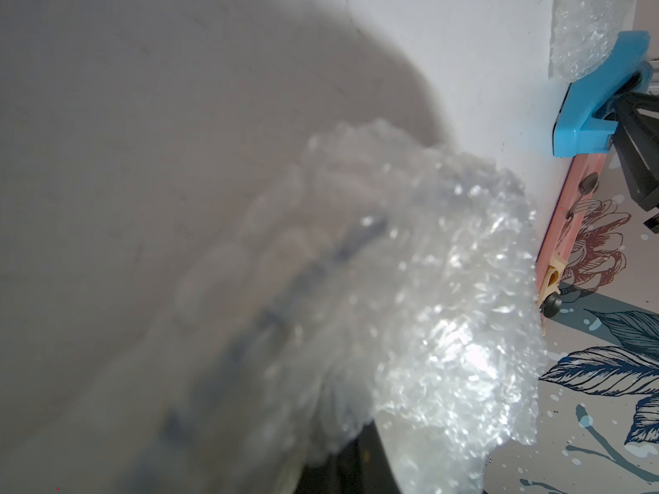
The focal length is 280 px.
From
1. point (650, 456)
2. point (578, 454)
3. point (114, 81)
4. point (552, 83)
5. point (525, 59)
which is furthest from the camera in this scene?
point (578, 454)

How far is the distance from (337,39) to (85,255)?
0.222 feet

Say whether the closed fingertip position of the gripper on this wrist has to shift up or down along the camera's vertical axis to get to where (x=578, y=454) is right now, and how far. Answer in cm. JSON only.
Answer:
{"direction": "down", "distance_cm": 37.5}

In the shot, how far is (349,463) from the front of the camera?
6.5 centimetres

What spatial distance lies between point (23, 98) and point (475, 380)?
0.445 ft

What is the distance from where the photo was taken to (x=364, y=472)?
0.063 meters

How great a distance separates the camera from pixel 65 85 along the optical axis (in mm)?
42

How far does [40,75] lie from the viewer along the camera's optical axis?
0.040m

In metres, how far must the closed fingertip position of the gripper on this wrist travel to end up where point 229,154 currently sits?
0.081

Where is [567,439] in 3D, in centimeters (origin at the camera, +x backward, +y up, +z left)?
(-59.7, -40.1, -53.1)

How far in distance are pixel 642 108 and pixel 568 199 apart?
16.2 centimetres

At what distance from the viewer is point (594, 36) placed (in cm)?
16.1

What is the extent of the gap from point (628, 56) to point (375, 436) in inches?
13.69

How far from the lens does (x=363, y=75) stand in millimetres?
75

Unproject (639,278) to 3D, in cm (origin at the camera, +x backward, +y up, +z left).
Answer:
(-53.2, -5.9, -62.9)

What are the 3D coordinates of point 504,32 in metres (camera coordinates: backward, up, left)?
(-0.125, 0.094, -0.083)

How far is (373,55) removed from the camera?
76 millimetres

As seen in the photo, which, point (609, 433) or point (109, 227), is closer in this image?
point (109, 227)

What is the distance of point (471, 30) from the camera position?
0.105 meters

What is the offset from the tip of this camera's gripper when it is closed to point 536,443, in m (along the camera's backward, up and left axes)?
(-0.539, -0.386, -0.484)

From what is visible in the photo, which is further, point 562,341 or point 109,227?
point 562,341

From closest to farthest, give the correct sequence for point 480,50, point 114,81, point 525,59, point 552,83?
point 114,81 < point 480,50 < point 525,59 < point 552,83

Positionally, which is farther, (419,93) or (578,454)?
(578,454)

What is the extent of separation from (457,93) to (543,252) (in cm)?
37.1

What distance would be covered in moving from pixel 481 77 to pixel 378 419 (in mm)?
138

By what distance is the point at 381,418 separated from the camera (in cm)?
9.1

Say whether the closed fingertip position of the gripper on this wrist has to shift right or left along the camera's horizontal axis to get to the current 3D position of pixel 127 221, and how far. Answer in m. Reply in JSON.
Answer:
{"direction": "left", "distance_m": 0.041}
